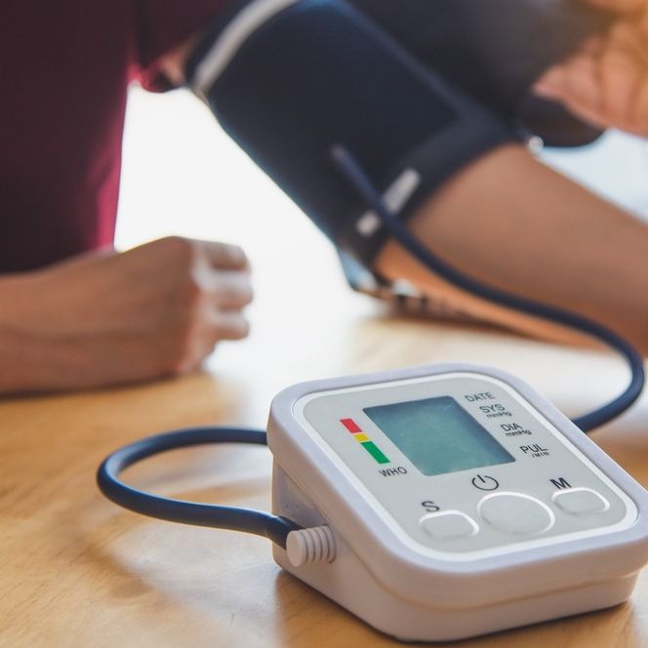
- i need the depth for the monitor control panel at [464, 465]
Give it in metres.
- 0.563 metres
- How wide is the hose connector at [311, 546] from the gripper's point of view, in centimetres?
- 1.2 centimetres
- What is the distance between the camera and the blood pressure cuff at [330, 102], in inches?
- 32.5 inches
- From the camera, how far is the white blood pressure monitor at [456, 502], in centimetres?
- 54.4 centimetres
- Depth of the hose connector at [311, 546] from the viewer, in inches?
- 21.2 inches
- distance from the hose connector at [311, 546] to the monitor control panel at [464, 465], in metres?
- 0.062 metres
